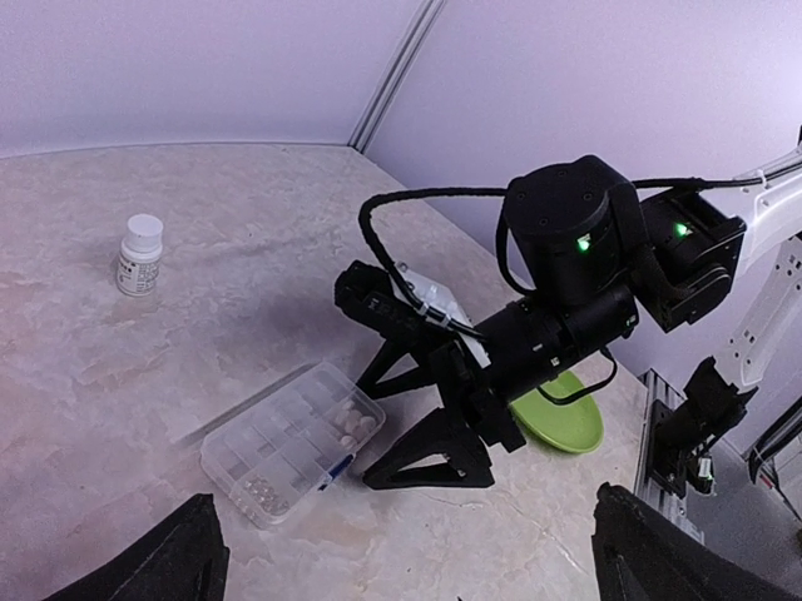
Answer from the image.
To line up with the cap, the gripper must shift left.
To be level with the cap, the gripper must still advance 20.9 centimeters.
